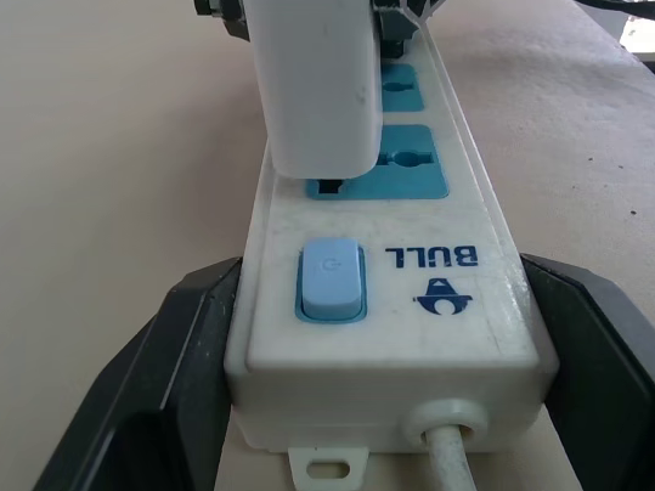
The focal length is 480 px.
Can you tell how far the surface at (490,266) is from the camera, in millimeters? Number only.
93
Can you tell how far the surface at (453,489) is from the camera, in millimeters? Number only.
78
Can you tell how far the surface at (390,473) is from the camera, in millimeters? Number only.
99
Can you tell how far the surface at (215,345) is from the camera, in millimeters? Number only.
78
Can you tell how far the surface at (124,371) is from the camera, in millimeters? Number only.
65
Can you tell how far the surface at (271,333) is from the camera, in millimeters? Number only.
83
